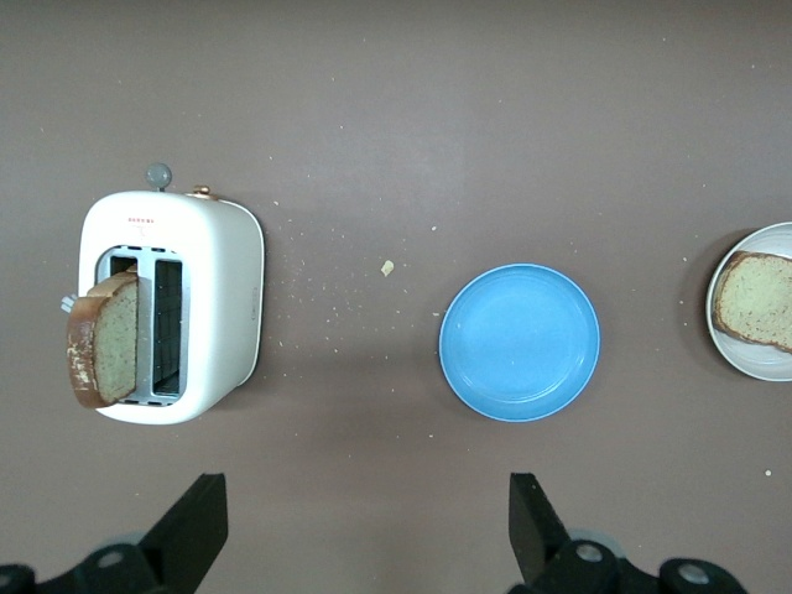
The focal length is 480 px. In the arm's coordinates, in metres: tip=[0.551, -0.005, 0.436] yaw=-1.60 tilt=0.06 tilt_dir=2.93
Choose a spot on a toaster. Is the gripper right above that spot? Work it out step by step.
Toaster: pixel (193, 244)
Spot straight below the gripper: (396, 299)
Offset right in the image ≈ -0.180 m
Offset up in the image ≈ 0.077 m
Image right, in the arm's axes = (cos(yaw), sin(yaw)) = (cos(-1.60), sin(-1.60)) = (-0.029, -1.000)
Image up, in the arm's axes = (-sin(yaw), cos(yaw)) = (1.000, -0.029)
Move = offset right × image right + offset up × image up = -0.180 × (-0.029, -1.000) + 0.077 × (1.000, -0.029) = (0.082, 0.178) m
Target = tip + move = (0.551, -0.005) + (0.082, 0.178) = (0.633, 0.173) m
Distance to move = √(0.082² + 0.178²) = 0.196 m
Lined up (within 0.02 m)? 0.196 ≥ 0.02, so no
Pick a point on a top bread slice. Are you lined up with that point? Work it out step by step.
Top bread slice: pixel (103, 318)
Spot straight below the gripper: (396, 299)
Offset right in the image ≈ -0.234 m
Offset up in the image ≈ 0.019 m, ignoring height (the point only appears below the landing spot because of the viewpoint)
Image right, in the arm's axes = (cos(yaw), sin(yaw)) = (cos(-1.60), sin(-1.60)) = (-0.029, -1.000)
Image up, in the arm's axes = (-sin(yaw), cos(yaw)) = (1.000, -0.029)
Move = offset right × image right + offset up × image up = -0.234 × (-0.029, -1.000) + 0.019 × (1.000, -0.029) = (0.026, 0.233) m
Target = tip + move = (0.551, -0.005) + (0.026, 0.233) = (0.577, 0.228) m
Distance to move = √(0.026² + 0.233²) = 0.234 m
Lined up (within 0.02 m)? 0.234 ≥ 0.02, so no
